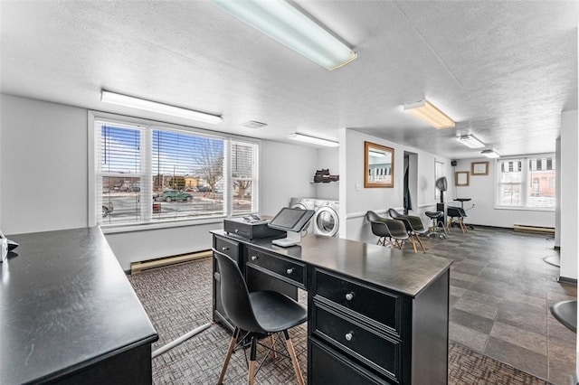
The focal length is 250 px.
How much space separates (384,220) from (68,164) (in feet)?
17.0

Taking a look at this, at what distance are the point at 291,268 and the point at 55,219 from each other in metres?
3.44

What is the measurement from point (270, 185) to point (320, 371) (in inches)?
179

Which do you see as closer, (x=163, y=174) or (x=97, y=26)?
(x=97, y=26)

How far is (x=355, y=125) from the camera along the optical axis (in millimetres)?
4230

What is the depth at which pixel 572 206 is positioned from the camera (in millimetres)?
3445

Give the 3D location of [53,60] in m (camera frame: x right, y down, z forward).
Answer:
(-1.95, -1.10, 2.05)

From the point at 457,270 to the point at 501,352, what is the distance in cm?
222

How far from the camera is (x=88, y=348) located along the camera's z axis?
2.21 ft

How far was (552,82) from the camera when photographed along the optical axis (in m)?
2.42

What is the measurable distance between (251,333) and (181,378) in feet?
1.78

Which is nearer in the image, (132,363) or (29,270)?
(132,363)

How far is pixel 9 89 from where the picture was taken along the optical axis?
2.71 m

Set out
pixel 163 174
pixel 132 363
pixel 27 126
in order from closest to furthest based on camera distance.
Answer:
1. pixel 132 363
2. pixel 27 126
3. pixel 163 174

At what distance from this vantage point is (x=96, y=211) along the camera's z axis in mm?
3553

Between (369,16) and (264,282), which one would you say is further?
(264,282)

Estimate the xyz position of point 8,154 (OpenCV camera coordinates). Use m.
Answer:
(-3.28, -0.45, 2.89)

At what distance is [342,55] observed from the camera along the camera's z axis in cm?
176

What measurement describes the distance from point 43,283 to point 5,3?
160 centimetres

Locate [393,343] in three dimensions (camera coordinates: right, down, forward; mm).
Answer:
(484, 702, 1147)

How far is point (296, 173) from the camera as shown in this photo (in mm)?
6391

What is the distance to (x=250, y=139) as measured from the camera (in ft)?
17.4

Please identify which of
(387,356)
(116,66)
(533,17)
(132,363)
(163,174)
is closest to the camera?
(132,363)
